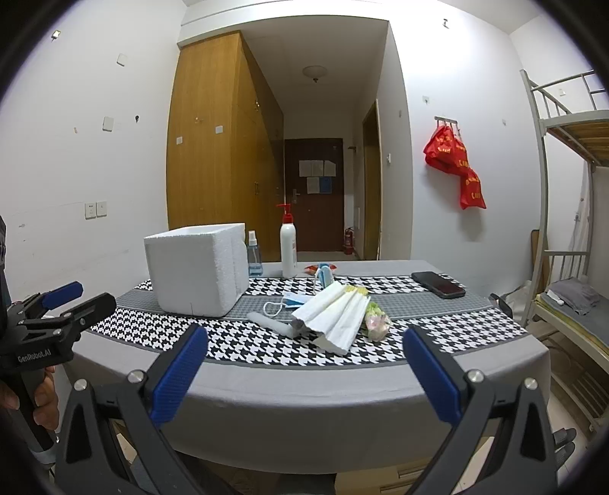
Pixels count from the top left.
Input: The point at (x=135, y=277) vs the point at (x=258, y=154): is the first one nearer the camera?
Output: Yes
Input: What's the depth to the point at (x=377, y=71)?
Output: 1.71 m
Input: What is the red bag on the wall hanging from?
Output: The red bag is hanging from a hook rack mounted on the white wall.
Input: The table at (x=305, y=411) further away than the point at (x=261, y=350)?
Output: No
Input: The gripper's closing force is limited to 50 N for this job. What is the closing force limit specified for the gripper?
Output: 50 N
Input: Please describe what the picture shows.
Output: The picture shows a gripper facing a covered table that holds a white foam box, bottles, a dark phone-like object and several small items, with a wooden wardrobe, a door and a bunk bed in the background.
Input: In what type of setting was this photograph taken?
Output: An indoor room with a bunk bed
